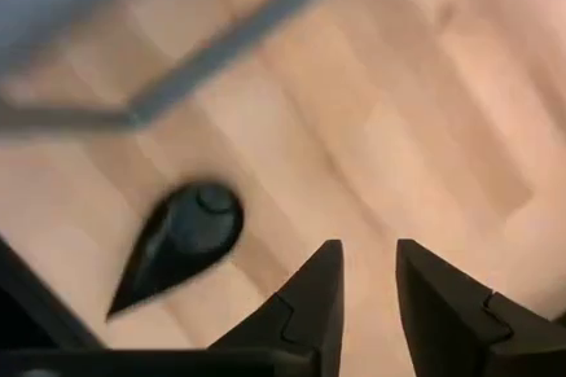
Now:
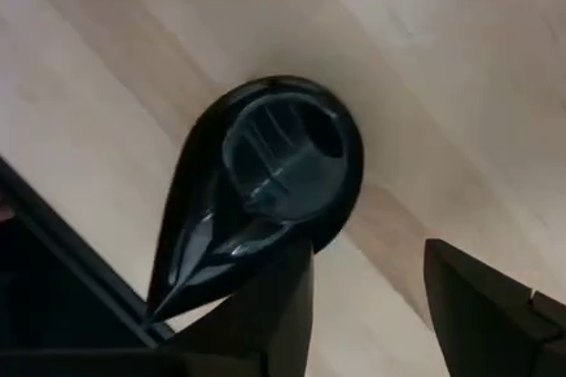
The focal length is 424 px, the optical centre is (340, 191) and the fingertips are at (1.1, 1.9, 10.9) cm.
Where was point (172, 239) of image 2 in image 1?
[136, 266]
